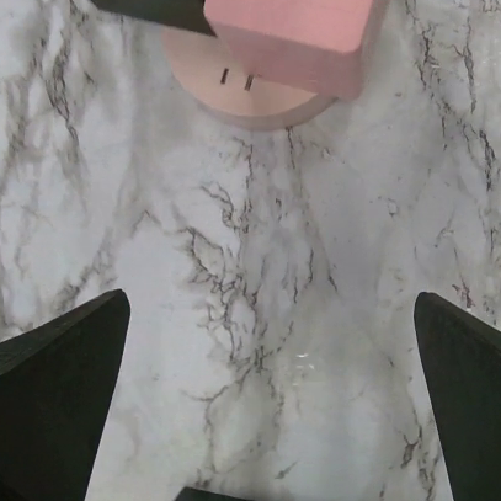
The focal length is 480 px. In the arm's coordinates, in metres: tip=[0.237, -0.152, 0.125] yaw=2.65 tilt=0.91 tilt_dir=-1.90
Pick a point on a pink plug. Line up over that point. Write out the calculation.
Pink plug: pixel (296, 9)
Where the gripper would land: (321, 283)
Offset right in the image: about 0.003 m
Offset up in the image: about 0.102 m
Image right, in the arm's axes = (cos(yaw), sin(yaw)) = (cos(2.65), sin(2.65)) = (-0.882, 0.472)
Image up, in the arm's axes = (-sin(yaw), cos(yaw)) = (-0.472, -0.882)
Move = offset right * image right + offset up * image up = 0.003 * (-0.882, 0.472) + 0.102 * (-0.472, -0.882) = (-0.051, -0.089) m
Goal = tip + move = (0.237, -0.152) + (-0.051, -0.089) = (0.186, -0.241) m
Length of the move = sqrt((-0.051)^2 + (-0.089)^2) = 0.103 m
Lined up before moving (within 0.02 m)? 0.103 >= 0.02, so no
